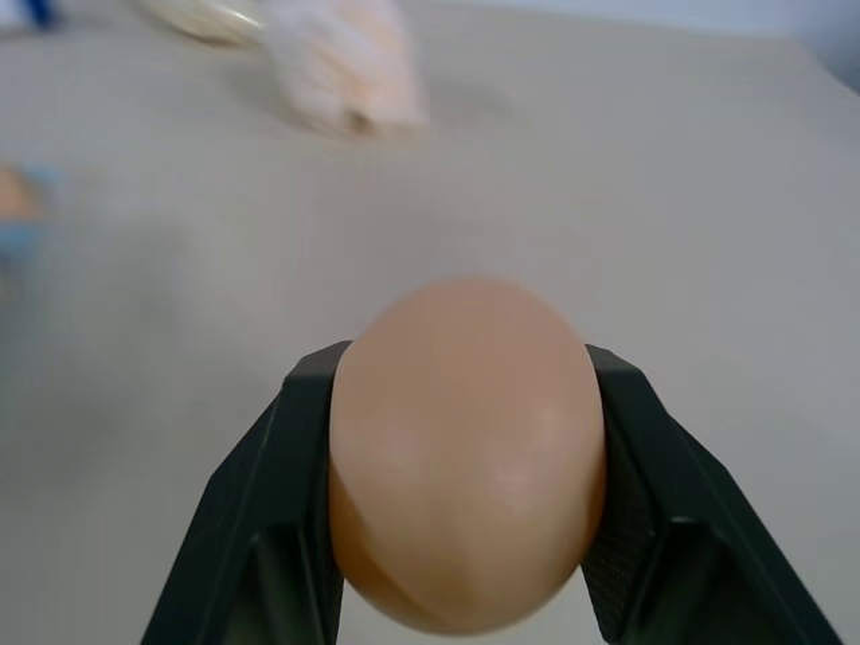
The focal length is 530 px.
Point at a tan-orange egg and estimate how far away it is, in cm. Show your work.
Location: (466, 470)
Edge pixels: (331, 456), (604, 456)
Size in the image = 604 - 331 = 273 px
Actual size: about 3.4 cm
Distance from the camera = focal length * actual size / size in the image = 530 * 3.4 / 273 = 6.6 cm
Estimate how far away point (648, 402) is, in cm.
7.0
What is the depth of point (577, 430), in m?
0.07
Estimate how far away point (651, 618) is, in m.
0.06
